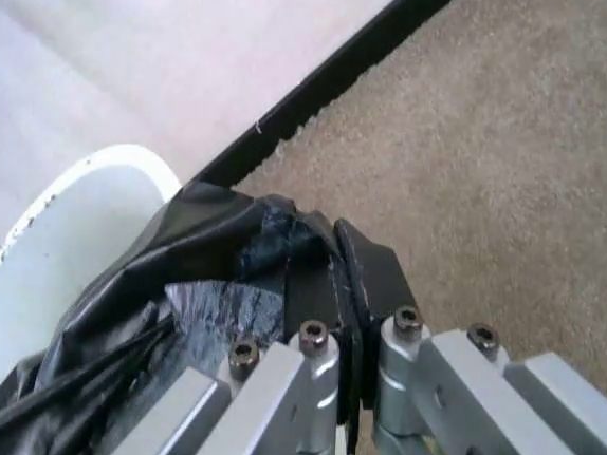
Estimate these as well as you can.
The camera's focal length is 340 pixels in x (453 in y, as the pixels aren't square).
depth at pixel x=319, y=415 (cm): 8.7
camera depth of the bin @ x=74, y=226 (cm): 26.9
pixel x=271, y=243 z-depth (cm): 12.6
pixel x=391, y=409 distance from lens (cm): 9.2
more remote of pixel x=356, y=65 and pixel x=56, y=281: pixel x=356, y=65
